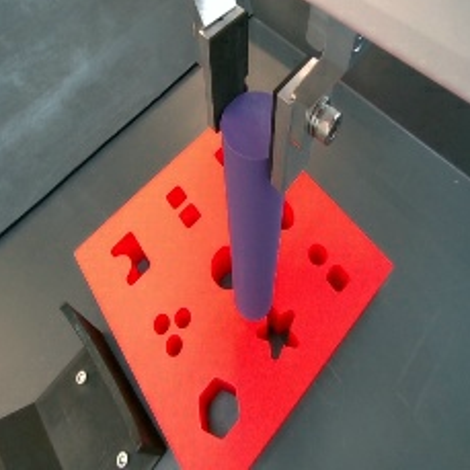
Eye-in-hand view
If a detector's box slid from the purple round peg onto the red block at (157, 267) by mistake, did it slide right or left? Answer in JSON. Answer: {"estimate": "left"}
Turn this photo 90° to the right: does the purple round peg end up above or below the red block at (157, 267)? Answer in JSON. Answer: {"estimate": "below"}
